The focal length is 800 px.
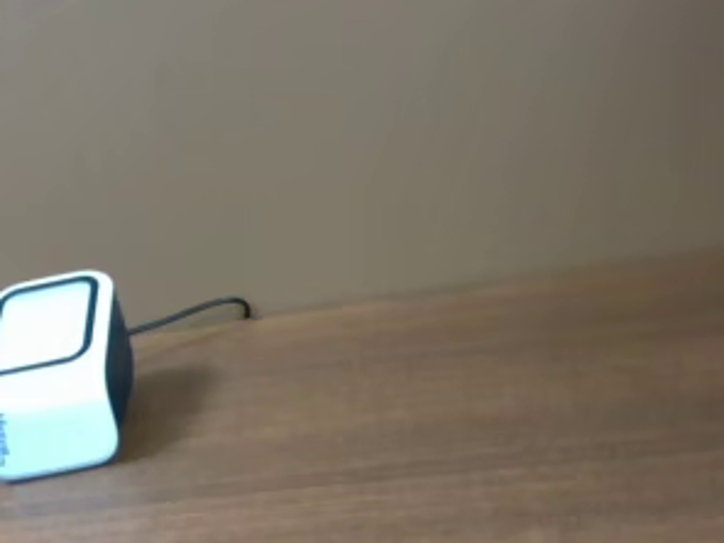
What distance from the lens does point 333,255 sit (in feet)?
2.048

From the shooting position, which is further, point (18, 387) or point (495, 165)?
point (495, 165)

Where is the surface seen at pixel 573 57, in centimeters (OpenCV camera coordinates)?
(14.5, -14.6, 56.2)

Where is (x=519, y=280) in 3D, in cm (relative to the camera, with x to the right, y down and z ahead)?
(12.2, 0.7, 62.2)

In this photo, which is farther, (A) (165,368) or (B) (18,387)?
(A) (165,368)

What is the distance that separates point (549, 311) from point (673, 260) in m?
0.117

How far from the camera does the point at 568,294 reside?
0.584 m

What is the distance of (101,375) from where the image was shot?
0.463 meters

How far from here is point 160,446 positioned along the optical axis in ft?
1.599

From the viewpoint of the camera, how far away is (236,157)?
59.4cm

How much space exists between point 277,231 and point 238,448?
0.202 meters

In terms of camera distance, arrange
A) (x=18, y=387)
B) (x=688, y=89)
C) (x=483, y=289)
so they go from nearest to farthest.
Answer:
(x=18, y=387)
(x=688, y=89)
(x=483, y=289)

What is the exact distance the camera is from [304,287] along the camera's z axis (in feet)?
2.090

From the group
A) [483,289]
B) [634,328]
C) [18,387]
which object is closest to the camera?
[18,387]

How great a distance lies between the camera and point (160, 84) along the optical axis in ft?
1.878

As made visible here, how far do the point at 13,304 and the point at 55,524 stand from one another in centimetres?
16.2

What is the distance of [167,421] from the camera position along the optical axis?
1.679 feet

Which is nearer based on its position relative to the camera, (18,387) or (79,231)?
(18,387)

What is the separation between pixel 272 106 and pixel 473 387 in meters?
0.249

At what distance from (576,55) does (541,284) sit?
165 mm

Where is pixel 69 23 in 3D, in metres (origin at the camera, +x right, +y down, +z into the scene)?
(-0.203, -0.172, 0.555)

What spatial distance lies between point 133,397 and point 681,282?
1.304 ft

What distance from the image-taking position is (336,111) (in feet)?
1.897
